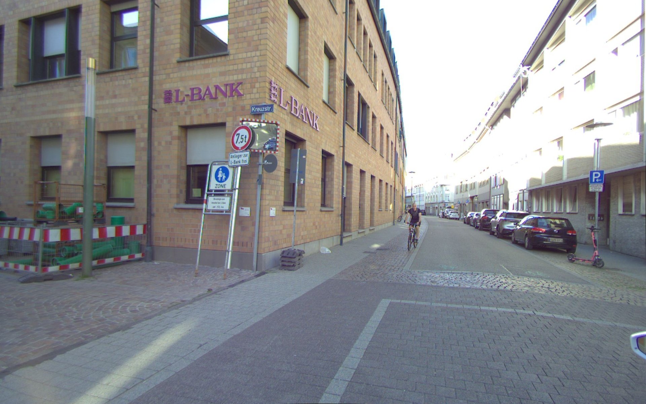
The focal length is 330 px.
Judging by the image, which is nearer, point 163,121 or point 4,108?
point 163,121

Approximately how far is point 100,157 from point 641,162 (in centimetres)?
1722

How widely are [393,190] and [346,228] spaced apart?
18953 millimetres

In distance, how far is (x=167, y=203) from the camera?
349 inches

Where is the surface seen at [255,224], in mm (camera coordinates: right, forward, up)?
(-1660, 7905, -459)

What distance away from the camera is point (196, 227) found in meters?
7.62

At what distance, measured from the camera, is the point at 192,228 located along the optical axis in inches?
337

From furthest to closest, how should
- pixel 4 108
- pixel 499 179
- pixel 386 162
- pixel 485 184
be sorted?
pixel 485 184
pixel 499 179
pixel 386 162
pixel 4 108

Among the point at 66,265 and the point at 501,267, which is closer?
the point at 66,265

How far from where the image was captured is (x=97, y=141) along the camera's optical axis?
32.4ft

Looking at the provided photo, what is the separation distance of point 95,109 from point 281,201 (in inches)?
242

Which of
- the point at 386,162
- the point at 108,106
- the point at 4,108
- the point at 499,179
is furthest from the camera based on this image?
the point at 499,179

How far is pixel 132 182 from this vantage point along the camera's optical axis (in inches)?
362

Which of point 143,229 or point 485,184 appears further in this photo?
point 485,184

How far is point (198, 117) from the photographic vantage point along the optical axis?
858 centimetres

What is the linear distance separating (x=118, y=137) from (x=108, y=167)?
0.99m

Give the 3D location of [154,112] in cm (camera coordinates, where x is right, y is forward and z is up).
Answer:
(-467, 905, 240)

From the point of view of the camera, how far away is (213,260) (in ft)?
26.9

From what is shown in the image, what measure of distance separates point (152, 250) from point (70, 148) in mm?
4305

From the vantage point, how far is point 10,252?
921 centimetres

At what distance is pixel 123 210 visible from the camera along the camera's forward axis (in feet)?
30.6

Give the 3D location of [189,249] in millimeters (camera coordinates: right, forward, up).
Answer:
(-3558, 8648, -1121)

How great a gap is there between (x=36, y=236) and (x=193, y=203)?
3143 mm
